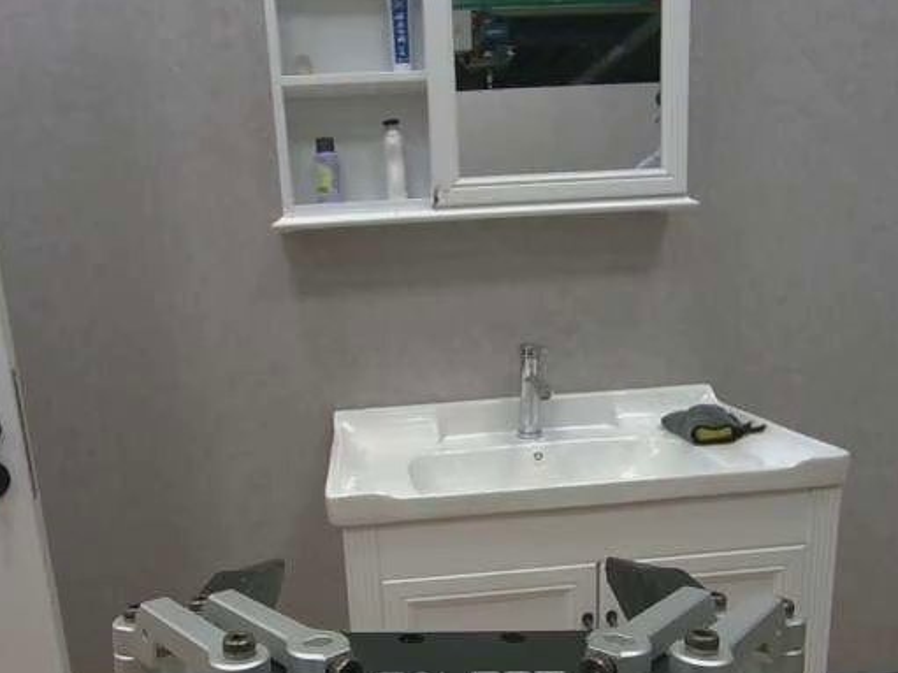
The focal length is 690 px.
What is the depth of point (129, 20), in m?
1.260
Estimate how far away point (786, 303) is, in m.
1.470
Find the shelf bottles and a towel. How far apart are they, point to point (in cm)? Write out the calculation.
Shelf bottles: at (324, 169), depth ≈ 127.6 cm
Towel: at (705, 420), depth ≈ 129.0 cm
Difference in the image plane ≈ 85.0 cm
Depth difference = 129.0 − 127.6 = 1.4 cm
Distance = √(difference in the image plane² + depth difference²) = √(85.0² + 1.4²) = 85.0 cm
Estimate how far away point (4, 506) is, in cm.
84.6
